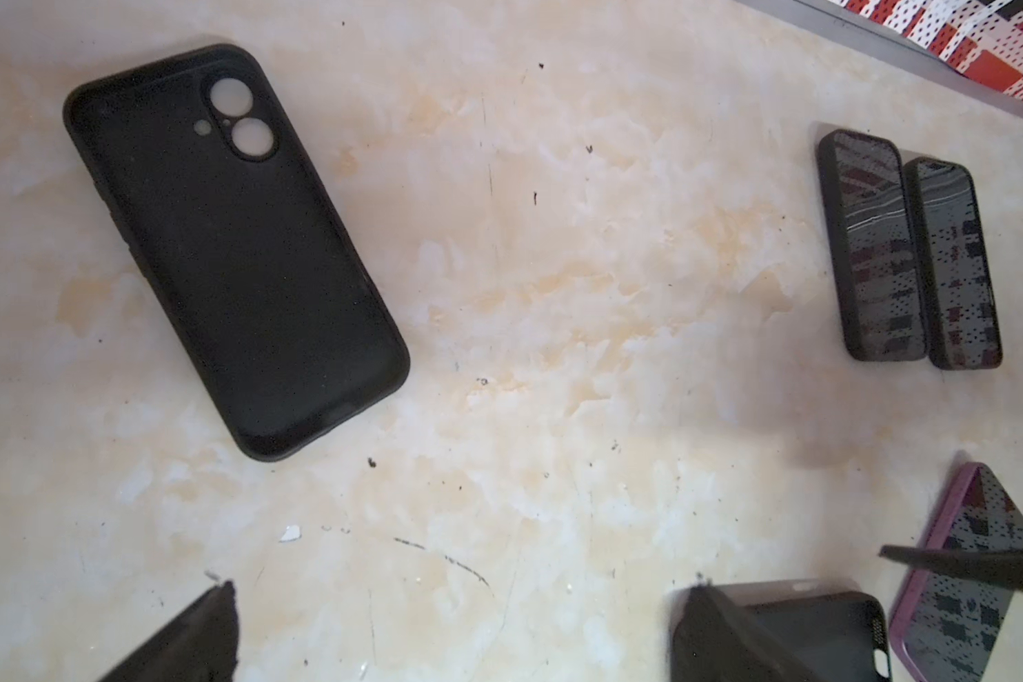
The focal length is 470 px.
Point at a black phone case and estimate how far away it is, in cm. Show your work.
Position in the image: (233, 232)
Endpoints: (152, 287), (327, 194)
Size in the image = √((327 - 152)² + (287 - 194)²) = 198 px
Real size ≈ 7.6 cm
Depth = focal length × real size / size in the image = 470 × 7.6 / 198 = 18.0 cm
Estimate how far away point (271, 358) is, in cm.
18.7
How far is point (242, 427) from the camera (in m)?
0.18
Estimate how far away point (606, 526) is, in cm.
22.9
